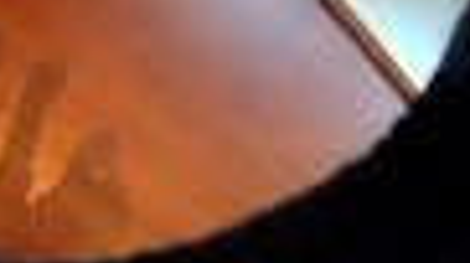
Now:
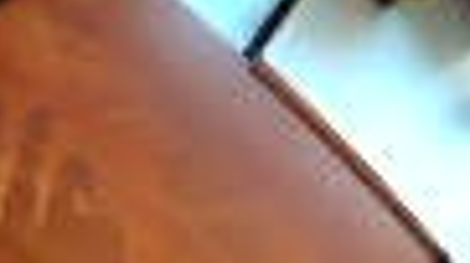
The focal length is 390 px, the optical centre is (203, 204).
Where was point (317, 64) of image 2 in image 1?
[385, 1]
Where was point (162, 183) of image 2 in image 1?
[230, 102]
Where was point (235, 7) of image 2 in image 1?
out of view
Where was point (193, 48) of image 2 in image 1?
out of view
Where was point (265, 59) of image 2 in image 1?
out of view
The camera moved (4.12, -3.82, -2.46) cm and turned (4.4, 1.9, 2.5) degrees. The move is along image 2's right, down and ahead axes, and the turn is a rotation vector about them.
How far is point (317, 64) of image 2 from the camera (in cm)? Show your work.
Same point in image 1: (385, 1)
Lens distortion: too large to triangulate
Estimated depth ~ 39.4 cm
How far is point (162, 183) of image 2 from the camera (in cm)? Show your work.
Same point in image 1: (230, 102)
Lens distortion: small
Without the rotation = (230, 102) rotated by (-4.4, -1.9, -2.5) degrees = (213, 133)
Disparity in x = 213 - 162 = 51 px
Pixels from centre = 213 - 203 = 10 px
Depth = (focal length * move right - pixels from centre * move ahead) / disparity = (390 * 4.12 - 10 * (-2.46)) / 51 = (1606.8 - (-24.6)) / 51 = 1631.4 / 51 = 32.0 cm
